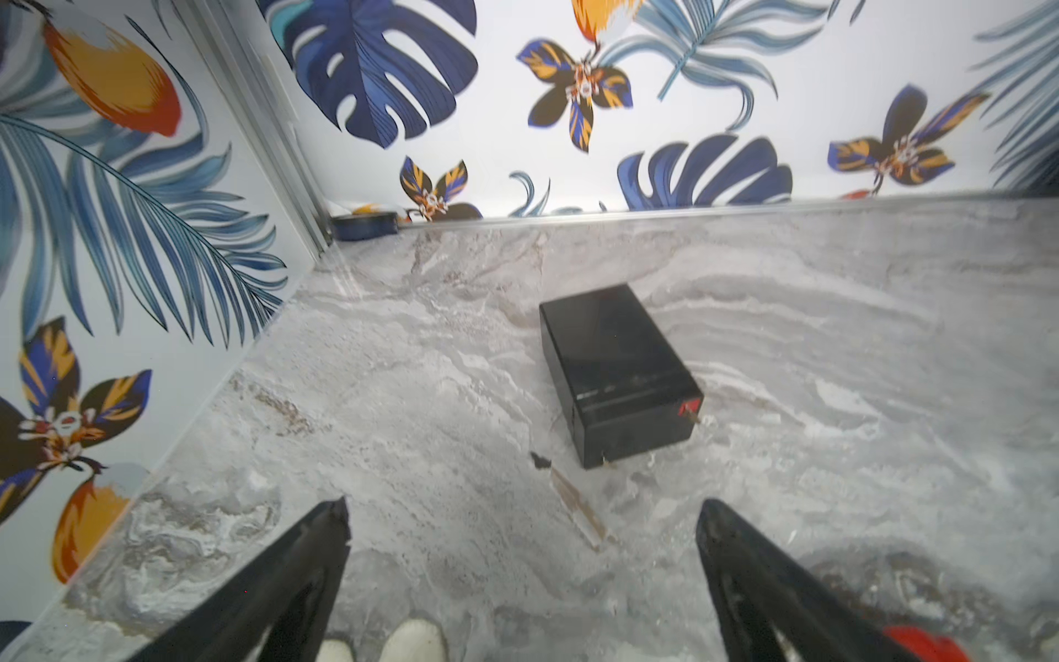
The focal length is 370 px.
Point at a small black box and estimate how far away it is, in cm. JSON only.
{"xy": [630, 394], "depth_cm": 20.7}
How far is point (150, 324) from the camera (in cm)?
28.5
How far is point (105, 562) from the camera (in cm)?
22.9
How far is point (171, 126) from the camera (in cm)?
29.4
